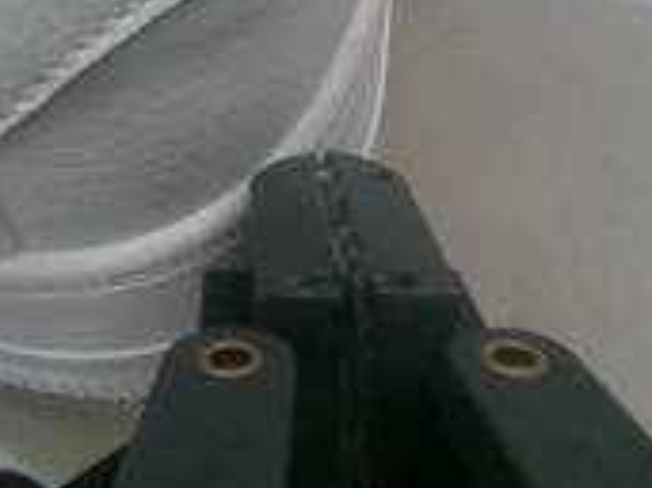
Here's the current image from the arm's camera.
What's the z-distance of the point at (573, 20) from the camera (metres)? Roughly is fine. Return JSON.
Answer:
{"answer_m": 0.18}
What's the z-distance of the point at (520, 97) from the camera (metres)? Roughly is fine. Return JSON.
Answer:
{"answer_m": 0.17}
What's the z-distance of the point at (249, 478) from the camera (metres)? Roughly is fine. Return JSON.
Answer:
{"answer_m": 0.06}
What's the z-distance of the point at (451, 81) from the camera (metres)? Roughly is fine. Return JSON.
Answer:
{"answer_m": 0.17}
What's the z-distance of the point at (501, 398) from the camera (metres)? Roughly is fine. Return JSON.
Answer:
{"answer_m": 0.07}
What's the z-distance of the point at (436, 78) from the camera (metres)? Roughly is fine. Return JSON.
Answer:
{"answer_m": 0.17}
